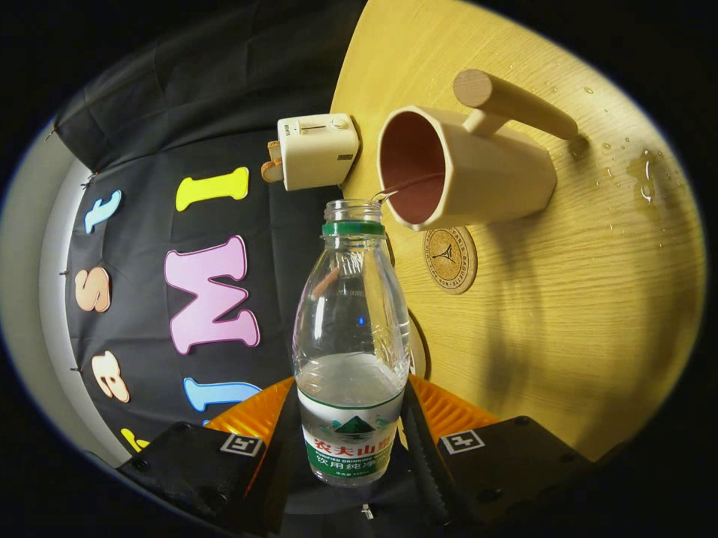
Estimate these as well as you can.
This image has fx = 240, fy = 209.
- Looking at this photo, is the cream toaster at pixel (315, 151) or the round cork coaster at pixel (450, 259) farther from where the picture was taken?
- The cream toaster.
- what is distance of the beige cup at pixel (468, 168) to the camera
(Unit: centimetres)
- 9 centimetres.
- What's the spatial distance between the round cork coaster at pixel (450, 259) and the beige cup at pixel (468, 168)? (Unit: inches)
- 8 inches.
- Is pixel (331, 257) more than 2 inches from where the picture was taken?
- Yes.
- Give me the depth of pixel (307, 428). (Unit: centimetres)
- 10 centimetres.
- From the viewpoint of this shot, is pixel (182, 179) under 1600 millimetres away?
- Yes.
